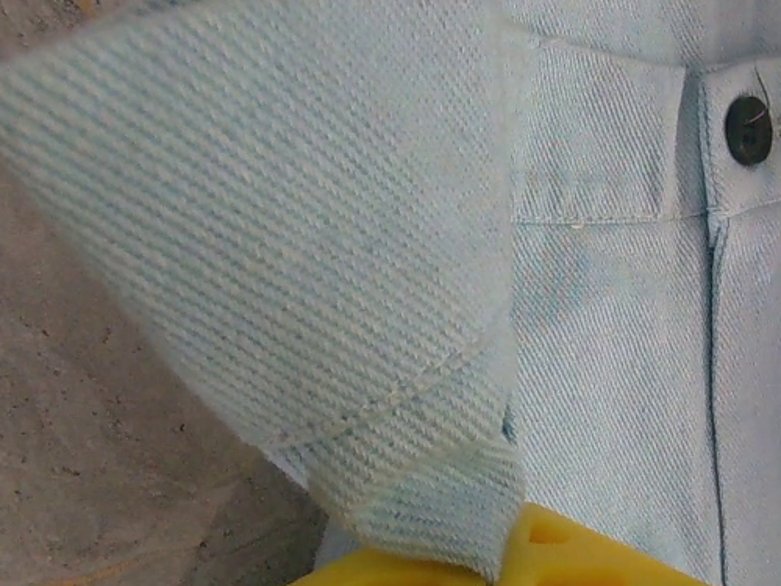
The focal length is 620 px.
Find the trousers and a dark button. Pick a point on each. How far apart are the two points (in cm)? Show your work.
Trousers: at (624, 327), depth ≈ 17.1 cm
Dark button: at (748, 130), depth ≈ 16.8 cm
Offset across the image ≈ 6.4 cm
Depth offset = 17.1 − 16.8 = 0.3 cm
Distance = √(offset across the image² + depth offset²) = √(6.4² + 0.3²) = 6.4 cm
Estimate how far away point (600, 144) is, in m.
0.157
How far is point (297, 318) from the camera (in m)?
0.068
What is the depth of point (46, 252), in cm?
10.6
